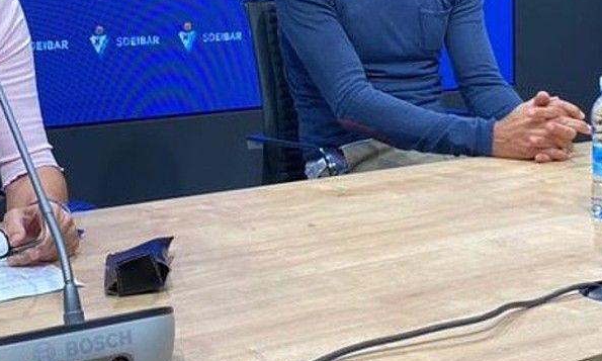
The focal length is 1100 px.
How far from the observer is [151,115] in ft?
11.5

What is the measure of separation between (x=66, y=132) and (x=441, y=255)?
7.49 ft

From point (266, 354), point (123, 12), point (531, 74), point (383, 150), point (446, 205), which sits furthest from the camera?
point (531, 74)

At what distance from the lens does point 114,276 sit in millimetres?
1157

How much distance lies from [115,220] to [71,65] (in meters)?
1.93

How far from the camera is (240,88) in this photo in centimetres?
370

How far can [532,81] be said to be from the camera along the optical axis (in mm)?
4475

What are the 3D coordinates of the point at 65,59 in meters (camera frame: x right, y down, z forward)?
(-0.71, -0.37, 3.32)

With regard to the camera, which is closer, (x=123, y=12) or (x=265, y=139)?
(x=265, y=139)

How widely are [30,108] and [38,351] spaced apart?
0.92 meters

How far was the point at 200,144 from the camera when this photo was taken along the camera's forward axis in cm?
362

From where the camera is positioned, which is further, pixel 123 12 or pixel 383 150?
pixel 123 12

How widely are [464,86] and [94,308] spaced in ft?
5.24

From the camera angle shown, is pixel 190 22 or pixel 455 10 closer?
pixel 455 10

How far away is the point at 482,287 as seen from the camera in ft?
3.71

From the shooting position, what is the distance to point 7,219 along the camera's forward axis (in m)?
1.38

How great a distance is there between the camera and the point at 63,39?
3.30 meters

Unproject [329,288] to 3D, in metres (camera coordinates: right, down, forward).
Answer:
(0.03, 0.11, 1.14)

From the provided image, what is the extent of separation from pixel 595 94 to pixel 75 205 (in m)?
3.40

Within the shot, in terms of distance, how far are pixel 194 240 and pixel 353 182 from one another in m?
0.40

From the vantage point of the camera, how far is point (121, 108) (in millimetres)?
3453

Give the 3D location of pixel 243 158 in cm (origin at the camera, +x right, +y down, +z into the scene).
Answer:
(-19, -8, 373)

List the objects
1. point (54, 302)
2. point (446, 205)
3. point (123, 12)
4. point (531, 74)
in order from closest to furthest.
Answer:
point (54, 302) → point (446, 205) → point (123, 12) → point (531, 74)
